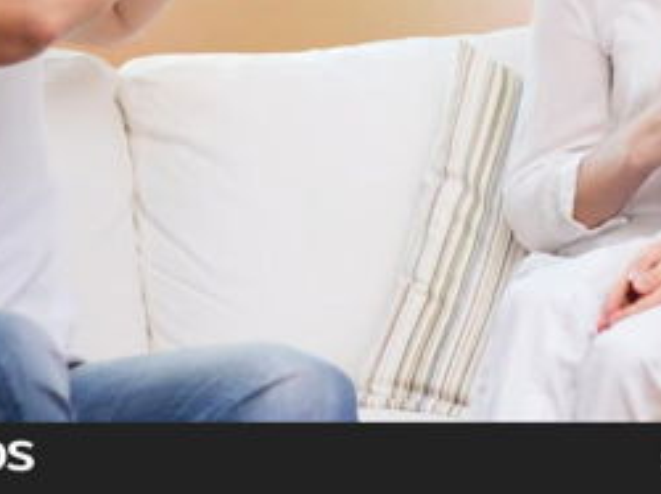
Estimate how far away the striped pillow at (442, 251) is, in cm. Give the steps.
Edge pixels: (508, 62), (409, 414)
True size ≈ 33.4 cm
Apparent size = √((508 − 409)² + (414 − 62)²) = 366 px
Focal length ≈ 4830 px
Depth = focal length × true size / apparent size = 4830 × 33.4 / 366 = 440.8 cm
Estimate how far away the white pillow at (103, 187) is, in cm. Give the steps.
Edge pixels: (80, 53), (111, 357)
True size ≈ 27.9 cm
Apparent size = √((111 − 80)² + (357 − 53)²) = 306 px
Depth = focal length × true size / apparent size = 4830 × 27.9 / 306 = 440.4 cm
